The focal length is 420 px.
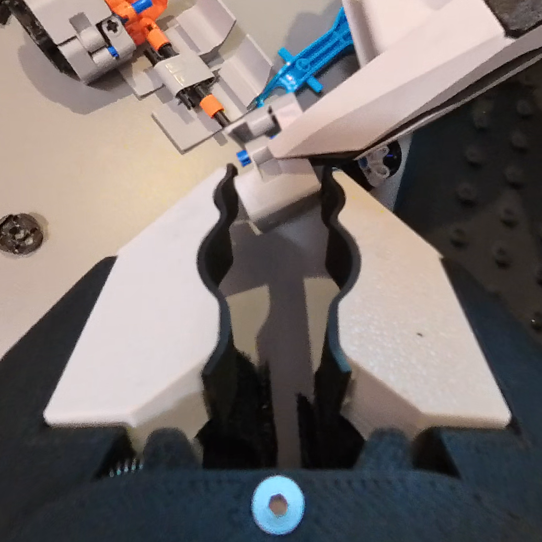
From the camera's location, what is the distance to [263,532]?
0.170 feet

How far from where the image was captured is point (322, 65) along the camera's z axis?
7.64 inches

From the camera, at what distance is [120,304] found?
0.084 meters

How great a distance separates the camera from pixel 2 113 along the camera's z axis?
169mm

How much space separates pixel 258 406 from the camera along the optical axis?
18.0cm

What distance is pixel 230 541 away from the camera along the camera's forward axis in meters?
0.051

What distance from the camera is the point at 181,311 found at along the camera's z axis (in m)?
0.082
